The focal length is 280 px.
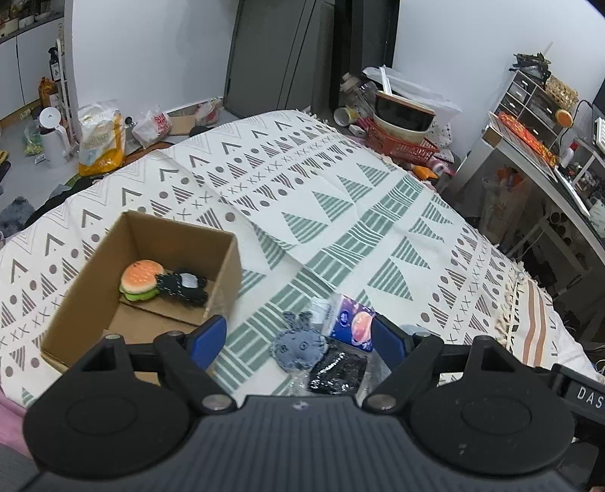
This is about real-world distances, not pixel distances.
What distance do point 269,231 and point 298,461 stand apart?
396 millimetres

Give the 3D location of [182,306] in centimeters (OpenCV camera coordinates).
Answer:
(-14.1, 6.6, 31.7)

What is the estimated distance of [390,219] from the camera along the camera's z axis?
49.2cm

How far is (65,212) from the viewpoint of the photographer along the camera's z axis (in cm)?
35.2

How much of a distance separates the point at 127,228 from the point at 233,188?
0.220 meters

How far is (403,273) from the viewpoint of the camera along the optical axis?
0.413 metres

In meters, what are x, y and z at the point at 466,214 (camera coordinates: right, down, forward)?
(0.654, -0.149, 0.959)

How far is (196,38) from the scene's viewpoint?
42.10 inches

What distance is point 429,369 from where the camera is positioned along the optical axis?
7.4 cm

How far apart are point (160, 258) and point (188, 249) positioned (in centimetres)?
5.3

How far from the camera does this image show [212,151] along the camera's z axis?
0.527 meters

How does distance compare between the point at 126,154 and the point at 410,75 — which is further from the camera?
the point at 126,154

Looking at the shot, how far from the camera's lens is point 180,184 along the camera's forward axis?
17.44 inches

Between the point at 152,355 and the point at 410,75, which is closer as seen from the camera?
the point at 152,355

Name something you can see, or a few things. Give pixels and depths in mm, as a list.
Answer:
- open cardboard box [95, 303]: 250 mm
- patterned cloth [340, 197]: 514 mm
- black plush toy [183, 290]: 306 mm
- plush burger [142, 280]: 294 mm
- blue planet-print packet [354, 322]: 308 mm

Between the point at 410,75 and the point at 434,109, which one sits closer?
the point at 434,109

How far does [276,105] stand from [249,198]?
1109 millimetres

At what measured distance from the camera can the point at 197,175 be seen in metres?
0.475
